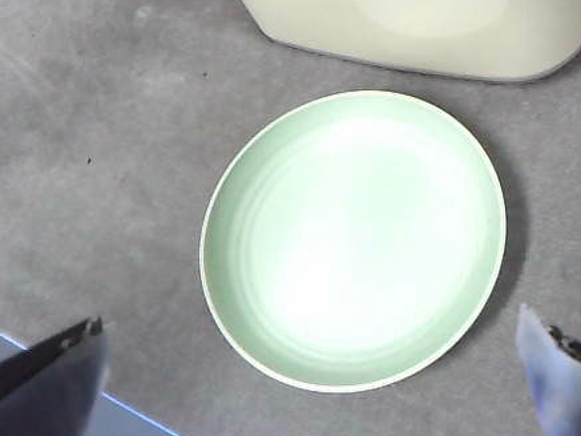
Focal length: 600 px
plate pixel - (348, 234)
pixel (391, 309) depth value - 0.368 m
